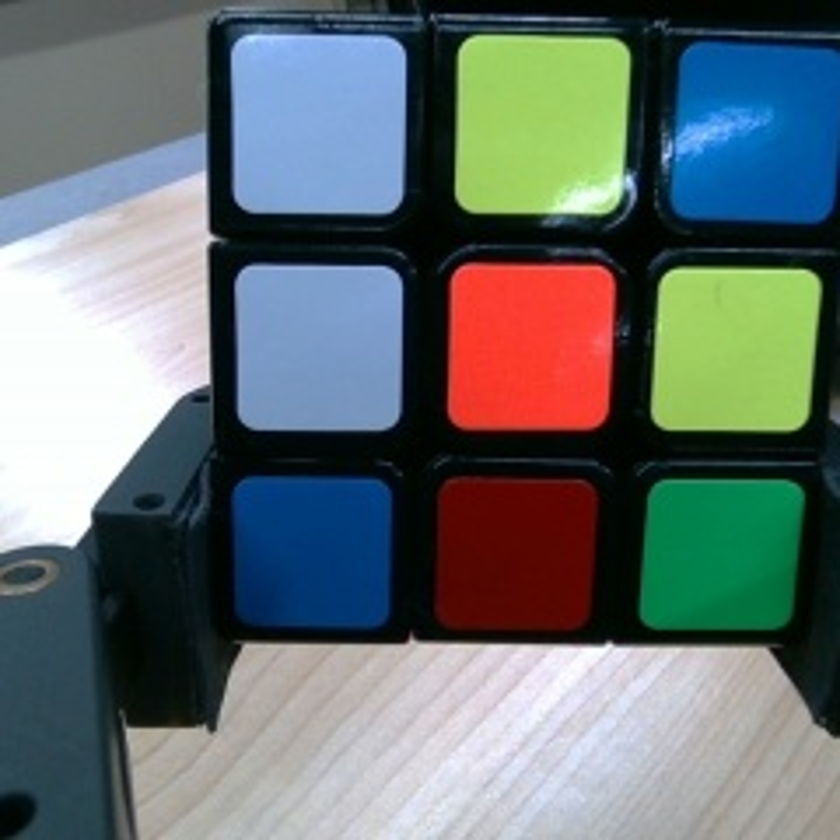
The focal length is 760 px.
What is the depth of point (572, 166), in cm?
7.2
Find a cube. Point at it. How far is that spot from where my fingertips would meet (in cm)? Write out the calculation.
Where the fingertips would meet: at (472, 433), depth ≈ 11.2 cm
Cube: at (523, 344), depth ≈ 7.5 cm
Ahead = object depth − fingertip depth = 7.5 − 11.2 = -3.7 cm
Right of the fingertips ≈ 0.2 cm
Down from the fingertips ≈ -0.9 cm
Total distance = √(ahead² + right² + down²) = √((-3.7)² + 0.2² + (-0.9)²) = 3.8 cm
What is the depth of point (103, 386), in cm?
31.0
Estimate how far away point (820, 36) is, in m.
0.069
